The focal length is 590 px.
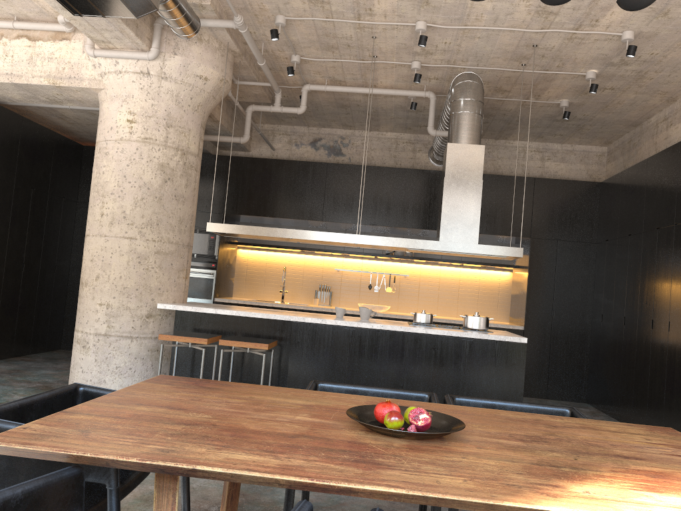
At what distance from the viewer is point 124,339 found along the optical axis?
5.68m

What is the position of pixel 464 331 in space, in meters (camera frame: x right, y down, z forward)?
(1.16, 0.71, 5.53)

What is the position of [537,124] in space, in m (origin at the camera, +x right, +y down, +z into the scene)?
(2.78, -1.85, 8.34)

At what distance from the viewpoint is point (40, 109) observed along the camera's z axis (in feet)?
24.4

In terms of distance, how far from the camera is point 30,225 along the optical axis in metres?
7.63

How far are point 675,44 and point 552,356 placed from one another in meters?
4.19

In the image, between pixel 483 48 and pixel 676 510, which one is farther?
pixel 483 48

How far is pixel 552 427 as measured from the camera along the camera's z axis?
2451mm

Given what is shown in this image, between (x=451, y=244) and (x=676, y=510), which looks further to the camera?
(x=451, y=244)

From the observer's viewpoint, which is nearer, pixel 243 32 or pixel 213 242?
pixel 243 32

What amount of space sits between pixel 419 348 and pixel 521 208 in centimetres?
358

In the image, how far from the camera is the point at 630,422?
6.52m

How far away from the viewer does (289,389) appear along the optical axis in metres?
2.79

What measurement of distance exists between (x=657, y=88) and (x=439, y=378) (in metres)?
4.17

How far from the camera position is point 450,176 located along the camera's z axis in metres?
5.83

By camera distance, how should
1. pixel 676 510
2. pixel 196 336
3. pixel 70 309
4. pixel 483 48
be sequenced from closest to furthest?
pixel 676 510 → pixel 196 336 → pixel 483 48 → pixel 70 309

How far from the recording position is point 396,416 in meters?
2.09

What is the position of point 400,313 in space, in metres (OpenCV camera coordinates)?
(0.90, 0.87, 8.83)

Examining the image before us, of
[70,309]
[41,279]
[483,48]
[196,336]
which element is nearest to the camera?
[196,336]

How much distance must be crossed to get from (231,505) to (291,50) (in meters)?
5.16

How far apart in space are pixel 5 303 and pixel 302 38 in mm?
4834

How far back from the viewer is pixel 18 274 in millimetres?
7463

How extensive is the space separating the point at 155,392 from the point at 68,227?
693 centimetres
